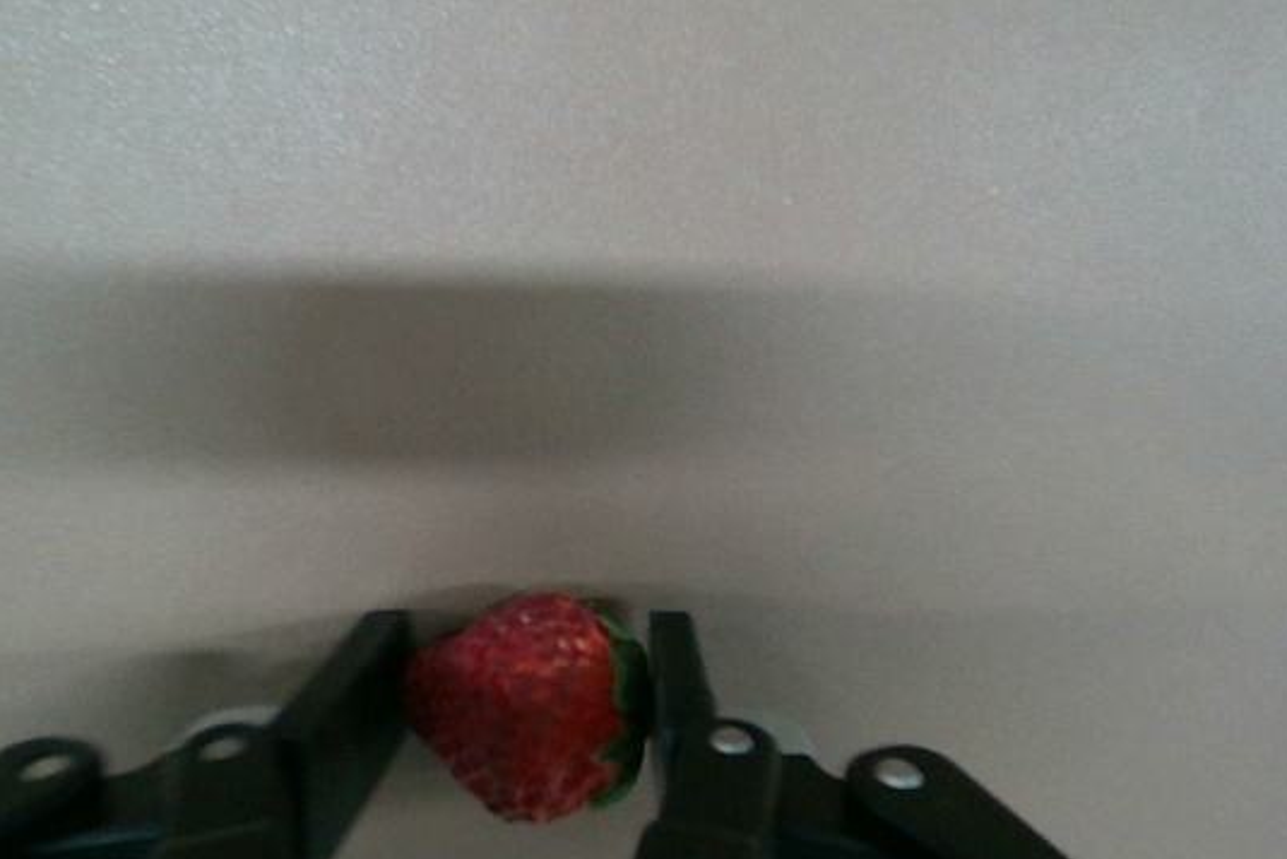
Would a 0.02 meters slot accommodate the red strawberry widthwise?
nope
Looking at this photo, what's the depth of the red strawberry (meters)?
0.136 meters
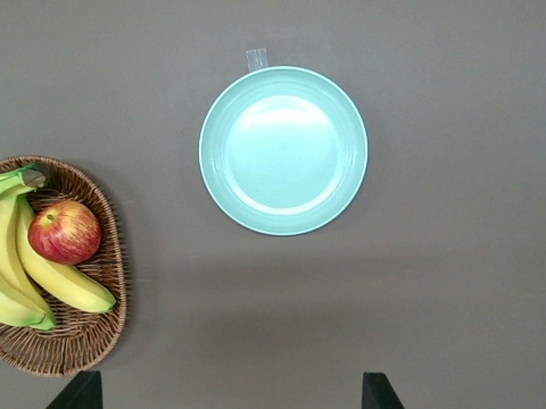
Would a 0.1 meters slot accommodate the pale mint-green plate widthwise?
nope
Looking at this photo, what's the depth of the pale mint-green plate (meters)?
0.535 meters
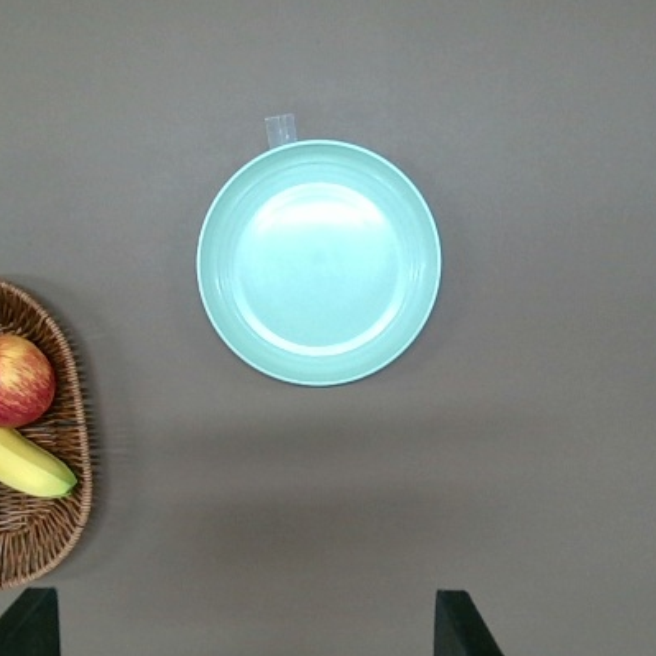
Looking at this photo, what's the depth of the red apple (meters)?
0.494 meters
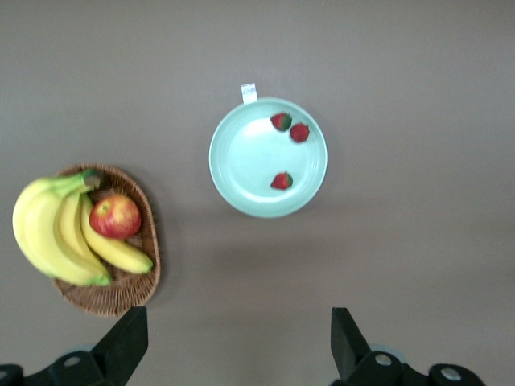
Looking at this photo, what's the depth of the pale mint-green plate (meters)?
0.540 meters
